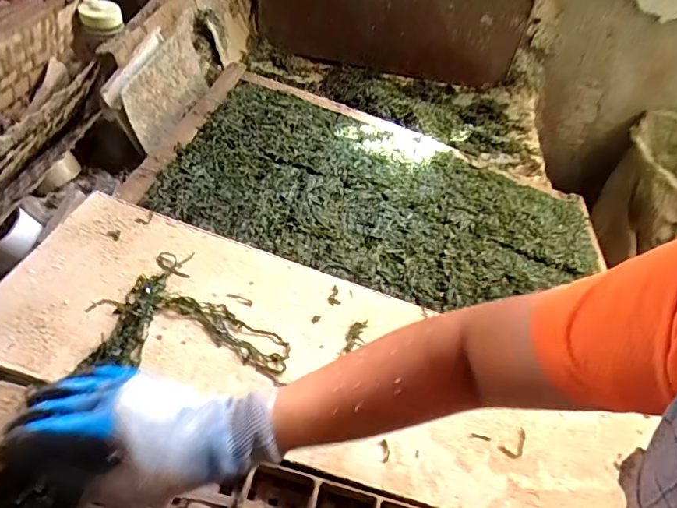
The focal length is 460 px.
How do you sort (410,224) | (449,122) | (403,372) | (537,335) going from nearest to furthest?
(537,335)
(403,372)
(410,224)
(449,122)

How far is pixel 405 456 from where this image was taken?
1.494 feet

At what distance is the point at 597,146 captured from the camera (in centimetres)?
156.0

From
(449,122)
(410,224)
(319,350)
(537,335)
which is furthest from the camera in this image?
(449,122)

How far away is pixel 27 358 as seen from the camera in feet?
1.359

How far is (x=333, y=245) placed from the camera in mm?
638

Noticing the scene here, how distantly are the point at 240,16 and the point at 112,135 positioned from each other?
763 millimetres

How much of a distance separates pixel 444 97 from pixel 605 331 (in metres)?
1.311

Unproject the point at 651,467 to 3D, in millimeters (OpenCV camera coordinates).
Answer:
(165, 113, 240)

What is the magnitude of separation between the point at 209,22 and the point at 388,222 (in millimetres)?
667

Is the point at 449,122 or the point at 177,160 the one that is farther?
the point at 449,122

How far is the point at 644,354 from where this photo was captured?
0.765 ft

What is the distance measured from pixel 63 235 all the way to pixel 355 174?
0.434 m

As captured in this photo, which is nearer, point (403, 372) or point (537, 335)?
point (537, 335)

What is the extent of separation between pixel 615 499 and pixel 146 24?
3.159 feet

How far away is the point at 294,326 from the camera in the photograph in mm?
521

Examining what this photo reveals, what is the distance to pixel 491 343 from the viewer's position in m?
0.339

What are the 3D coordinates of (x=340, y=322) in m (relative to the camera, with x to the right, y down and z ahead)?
(0.002, 0.081, 0.544)

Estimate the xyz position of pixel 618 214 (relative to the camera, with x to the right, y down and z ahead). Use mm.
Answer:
(926, -130, 1509)

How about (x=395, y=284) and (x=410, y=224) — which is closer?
(x=395, y=284)

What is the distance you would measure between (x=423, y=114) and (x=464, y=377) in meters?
0.882

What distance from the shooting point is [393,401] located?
0.351 meters

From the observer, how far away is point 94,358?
42.5 cm
